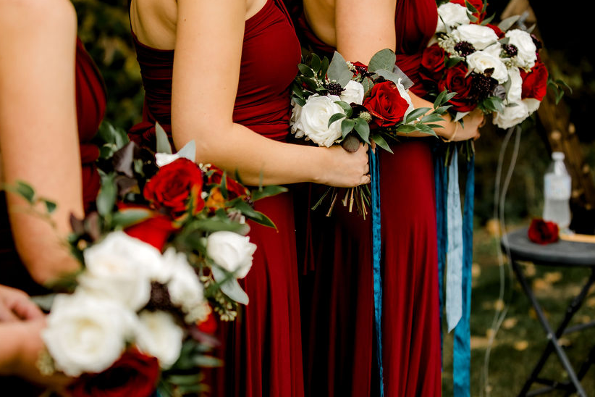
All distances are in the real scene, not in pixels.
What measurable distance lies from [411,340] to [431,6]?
1.23 m

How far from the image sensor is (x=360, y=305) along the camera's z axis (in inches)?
92.5

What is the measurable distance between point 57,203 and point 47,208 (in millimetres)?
90

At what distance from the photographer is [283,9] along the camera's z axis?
2.02m

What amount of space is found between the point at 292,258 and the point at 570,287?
160 inches

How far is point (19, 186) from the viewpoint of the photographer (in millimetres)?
1108

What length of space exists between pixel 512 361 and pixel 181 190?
3.45m

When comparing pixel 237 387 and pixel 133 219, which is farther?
pixel 237 387

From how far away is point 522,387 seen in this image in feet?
12.5

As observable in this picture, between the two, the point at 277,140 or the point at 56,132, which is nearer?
the point at 56,132

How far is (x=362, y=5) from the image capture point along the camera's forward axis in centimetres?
214

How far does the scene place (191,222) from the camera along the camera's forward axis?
1.27 m

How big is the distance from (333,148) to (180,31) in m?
0.60

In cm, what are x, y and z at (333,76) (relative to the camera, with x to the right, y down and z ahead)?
(11, -37, 202)

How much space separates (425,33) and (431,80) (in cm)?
17

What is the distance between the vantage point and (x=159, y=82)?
1912 millimetres

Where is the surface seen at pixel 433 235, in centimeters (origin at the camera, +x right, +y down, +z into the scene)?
(50, 14, 245)

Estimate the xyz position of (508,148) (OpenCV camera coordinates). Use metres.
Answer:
(2.59, -0.62, 8.15)

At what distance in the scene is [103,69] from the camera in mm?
4018

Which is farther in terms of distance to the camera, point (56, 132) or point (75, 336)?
point (56, 132)

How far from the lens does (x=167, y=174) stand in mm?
1351

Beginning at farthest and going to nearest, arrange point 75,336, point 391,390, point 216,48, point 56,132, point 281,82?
point 391,390 > point 281,82 > point 216,48 > point 56,132 > point 75,336

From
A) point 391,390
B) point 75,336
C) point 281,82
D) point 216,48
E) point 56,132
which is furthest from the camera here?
point 391,390
